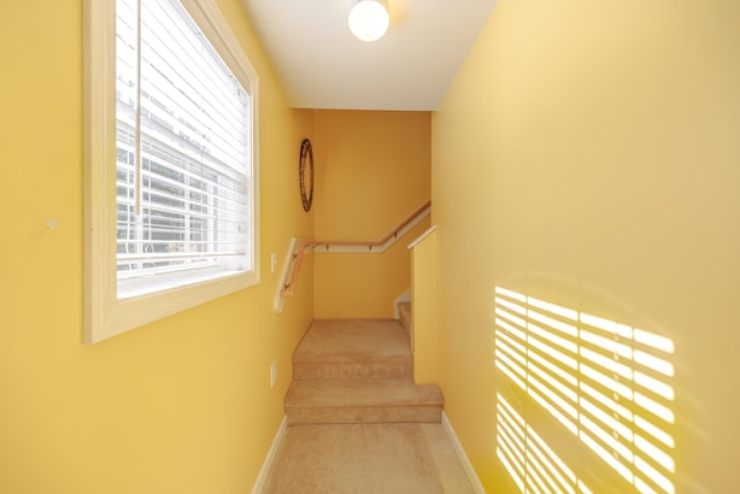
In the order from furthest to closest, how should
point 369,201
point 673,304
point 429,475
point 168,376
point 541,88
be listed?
point 369,201 → point 429,475 → point 541,88 → point 168,376 → point 673,304

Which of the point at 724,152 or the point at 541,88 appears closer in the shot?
the point at 724,152

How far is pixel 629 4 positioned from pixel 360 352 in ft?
7.81

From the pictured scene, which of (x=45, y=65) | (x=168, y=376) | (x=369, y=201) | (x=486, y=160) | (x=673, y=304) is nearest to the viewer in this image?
(x=45, y=65)

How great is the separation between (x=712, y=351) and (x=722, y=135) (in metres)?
0.36

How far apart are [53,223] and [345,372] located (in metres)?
2.24

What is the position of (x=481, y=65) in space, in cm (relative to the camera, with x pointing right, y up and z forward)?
(53, 87, 154)

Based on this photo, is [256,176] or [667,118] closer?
[667,118]

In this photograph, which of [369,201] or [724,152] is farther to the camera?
[369,201]

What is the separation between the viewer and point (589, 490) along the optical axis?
0.84 m

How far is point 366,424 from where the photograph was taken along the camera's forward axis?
221cm

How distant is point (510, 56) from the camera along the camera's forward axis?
125cm

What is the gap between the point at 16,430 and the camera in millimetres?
479

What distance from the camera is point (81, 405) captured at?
0.60 meters

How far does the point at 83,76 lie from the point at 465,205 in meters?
1.59

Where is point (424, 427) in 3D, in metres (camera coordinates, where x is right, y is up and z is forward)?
(0.37, -1.22, 2.20)

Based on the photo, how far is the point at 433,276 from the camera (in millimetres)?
2411

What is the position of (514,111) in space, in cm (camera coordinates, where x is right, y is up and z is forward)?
(55, 52, 123)

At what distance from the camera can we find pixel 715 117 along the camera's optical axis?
532 mm

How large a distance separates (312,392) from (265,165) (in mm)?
1591

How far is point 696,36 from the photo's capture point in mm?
563

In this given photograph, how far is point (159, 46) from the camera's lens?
2.76 ft

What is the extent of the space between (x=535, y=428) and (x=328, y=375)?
5.55 ft
